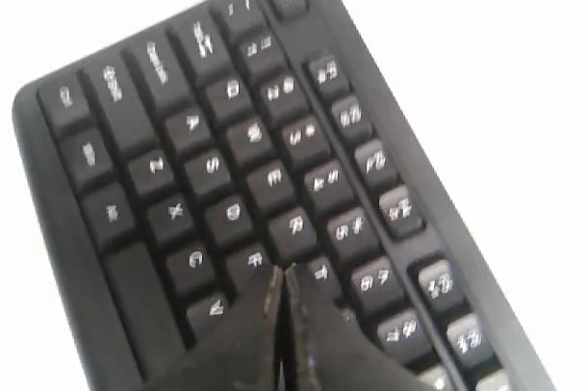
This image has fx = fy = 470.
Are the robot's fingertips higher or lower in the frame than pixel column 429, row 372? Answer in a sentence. The robot's fingertips are higher in the frame.
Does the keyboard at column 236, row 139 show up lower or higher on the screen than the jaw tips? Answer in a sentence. The keyboard at column 236, row 139 is higher in the photo.
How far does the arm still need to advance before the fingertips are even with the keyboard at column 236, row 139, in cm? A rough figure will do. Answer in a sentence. Moving straight along its axis, the tool tip reaches the level of the keyboard at column 236, row 139 after 7cm.
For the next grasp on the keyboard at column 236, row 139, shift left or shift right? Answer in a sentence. Relative to the gripper, the keyboard at column 236, row 139 is on the left.
